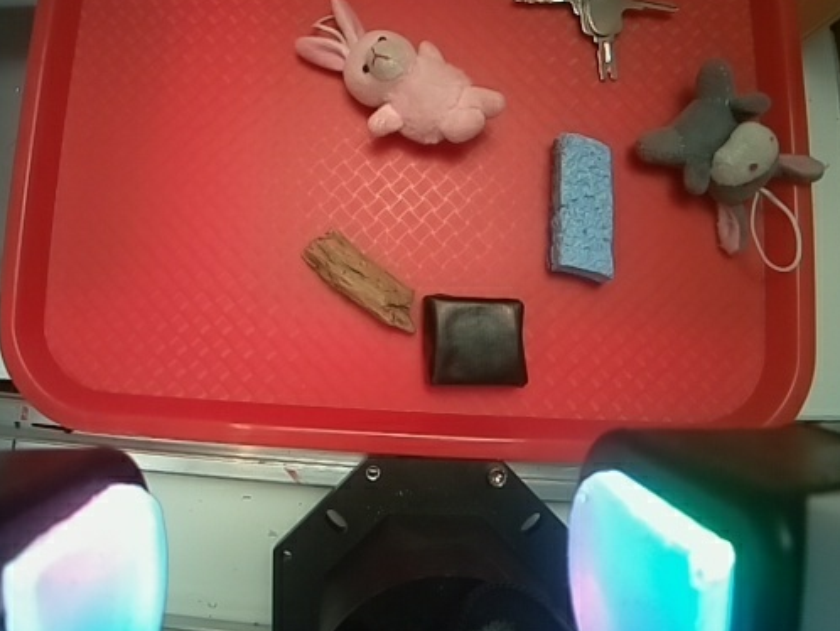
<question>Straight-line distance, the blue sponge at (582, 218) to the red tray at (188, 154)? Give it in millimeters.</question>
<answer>205mm</answer>
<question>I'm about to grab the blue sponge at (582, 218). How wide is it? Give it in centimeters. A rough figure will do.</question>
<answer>3cm</answer>
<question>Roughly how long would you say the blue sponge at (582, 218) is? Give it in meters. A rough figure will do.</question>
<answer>0.07m</answer>
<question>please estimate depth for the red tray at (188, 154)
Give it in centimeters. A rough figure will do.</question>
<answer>30cm</answer>
